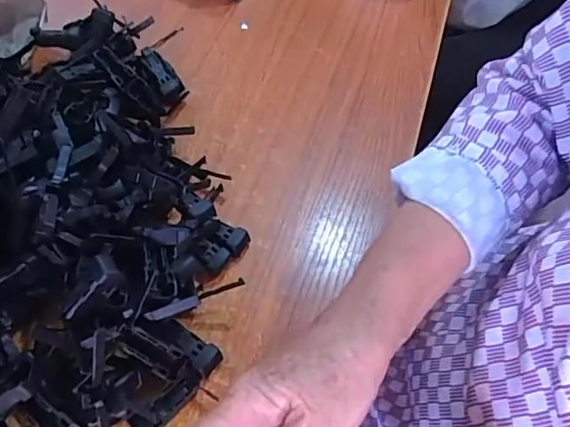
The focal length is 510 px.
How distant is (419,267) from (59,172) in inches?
9.57

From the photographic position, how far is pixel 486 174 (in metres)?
0.321

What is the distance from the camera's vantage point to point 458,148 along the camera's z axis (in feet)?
1.081

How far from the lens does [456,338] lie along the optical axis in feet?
1.247

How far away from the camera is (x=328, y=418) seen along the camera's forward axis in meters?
0.245

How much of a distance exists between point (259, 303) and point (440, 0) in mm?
434

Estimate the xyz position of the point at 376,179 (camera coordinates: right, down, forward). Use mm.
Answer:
(77, -30, 453)

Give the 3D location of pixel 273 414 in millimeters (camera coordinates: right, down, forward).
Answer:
(-7, 98, 253)

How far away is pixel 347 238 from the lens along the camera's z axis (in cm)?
42.1

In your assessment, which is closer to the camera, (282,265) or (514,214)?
(514,214)

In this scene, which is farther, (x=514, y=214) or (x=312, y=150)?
(x=312, y=150)

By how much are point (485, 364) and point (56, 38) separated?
0.449 metres

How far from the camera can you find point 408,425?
0.397 metres

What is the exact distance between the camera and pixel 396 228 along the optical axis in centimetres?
30.7

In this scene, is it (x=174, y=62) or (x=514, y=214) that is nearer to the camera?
(x=514, y=214)

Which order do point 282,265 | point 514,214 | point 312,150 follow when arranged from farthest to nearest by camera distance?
point 312,150
point 282,265
point 514,214

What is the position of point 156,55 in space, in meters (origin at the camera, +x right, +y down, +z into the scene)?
(-0.122, -0.148, 0.465)

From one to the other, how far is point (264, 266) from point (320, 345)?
5.65 inches

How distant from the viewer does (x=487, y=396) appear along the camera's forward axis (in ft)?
1.041

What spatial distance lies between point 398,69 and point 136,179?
0.307 m

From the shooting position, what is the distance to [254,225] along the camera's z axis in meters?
0.417

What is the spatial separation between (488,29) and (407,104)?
350 millimetres

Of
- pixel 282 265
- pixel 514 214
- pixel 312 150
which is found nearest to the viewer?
pixel 514 214
